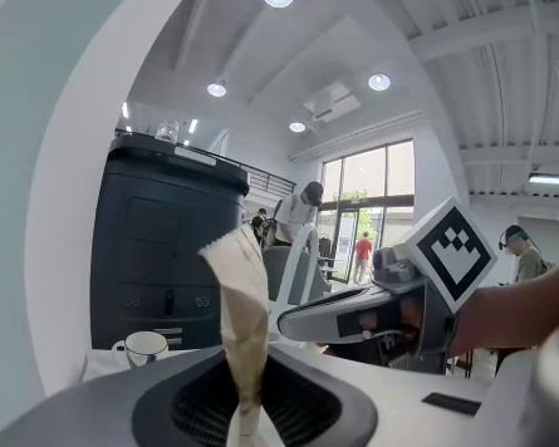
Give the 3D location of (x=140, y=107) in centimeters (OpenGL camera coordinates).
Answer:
(-397.8, 369.2, -443.7)

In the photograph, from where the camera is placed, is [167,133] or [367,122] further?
[367,122]

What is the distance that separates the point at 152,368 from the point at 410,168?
20.012 ft

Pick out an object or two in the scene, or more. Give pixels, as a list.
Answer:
- paper-wrapped toothbrush (238, 303)

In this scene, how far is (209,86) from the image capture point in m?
4.406

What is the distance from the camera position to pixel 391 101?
4.471 metres

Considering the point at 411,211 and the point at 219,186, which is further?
the point at 411,211

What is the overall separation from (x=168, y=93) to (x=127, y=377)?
268.90 inches

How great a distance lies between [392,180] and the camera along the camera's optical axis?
5122 mm

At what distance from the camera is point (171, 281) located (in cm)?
50.1

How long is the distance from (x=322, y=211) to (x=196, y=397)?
707.6 cm

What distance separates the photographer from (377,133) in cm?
516.9

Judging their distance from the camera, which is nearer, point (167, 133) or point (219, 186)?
point (167, 133)

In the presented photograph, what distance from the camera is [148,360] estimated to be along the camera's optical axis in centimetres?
20.4

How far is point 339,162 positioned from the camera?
21.650 ft

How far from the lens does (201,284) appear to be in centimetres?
57.1

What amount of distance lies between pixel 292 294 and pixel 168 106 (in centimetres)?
648.4

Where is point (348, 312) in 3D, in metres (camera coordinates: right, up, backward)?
(0.058, -0.070, -0.143)
